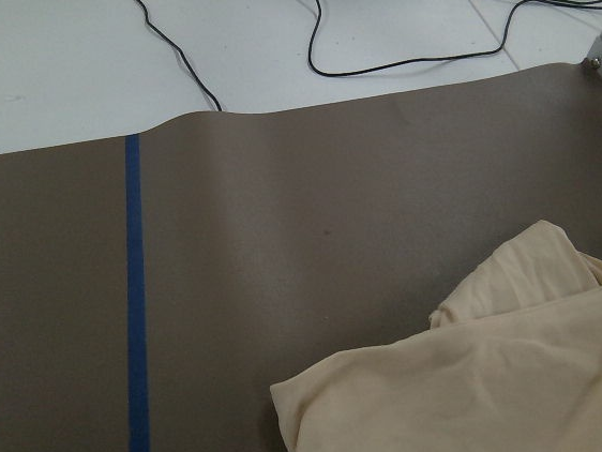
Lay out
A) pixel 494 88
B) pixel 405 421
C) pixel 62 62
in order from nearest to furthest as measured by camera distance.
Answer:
pixel 405 421 < pixel 494 88 < pixel 62 62

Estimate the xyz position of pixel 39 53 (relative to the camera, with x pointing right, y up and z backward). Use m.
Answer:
(-0.312, 0.206, -0.599)

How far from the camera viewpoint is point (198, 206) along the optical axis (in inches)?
13.03

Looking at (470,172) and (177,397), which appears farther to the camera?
(470,172)

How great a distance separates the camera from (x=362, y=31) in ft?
2.02

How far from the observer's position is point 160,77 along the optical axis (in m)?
0.57

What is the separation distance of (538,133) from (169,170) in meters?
0.27

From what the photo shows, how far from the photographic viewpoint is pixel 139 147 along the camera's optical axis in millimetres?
363

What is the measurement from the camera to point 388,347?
260mm

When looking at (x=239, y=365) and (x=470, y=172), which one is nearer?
(x=239, y=365)

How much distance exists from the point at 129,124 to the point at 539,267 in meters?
0.42

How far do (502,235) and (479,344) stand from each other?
8.5 centimetres

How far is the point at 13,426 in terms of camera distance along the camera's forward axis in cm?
25.4

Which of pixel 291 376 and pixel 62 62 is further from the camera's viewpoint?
pixel 62 62

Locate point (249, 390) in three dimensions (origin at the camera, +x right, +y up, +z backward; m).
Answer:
(-0.027, -0.086, -0.261)

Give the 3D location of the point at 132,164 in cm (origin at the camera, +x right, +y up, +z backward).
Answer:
(-11.8, 4.3, -35.3)

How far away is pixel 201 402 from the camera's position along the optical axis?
259 mm

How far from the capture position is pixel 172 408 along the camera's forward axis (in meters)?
0.26

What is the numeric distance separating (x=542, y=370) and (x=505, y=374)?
2.0 cm

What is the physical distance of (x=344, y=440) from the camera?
0.24 metres

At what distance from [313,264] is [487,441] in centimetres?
13.3

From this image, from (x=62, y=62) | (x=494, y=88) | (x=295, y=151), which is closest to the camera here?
(x=295, y=151)

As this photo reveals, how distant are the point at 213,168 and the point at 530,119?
0.24 metres
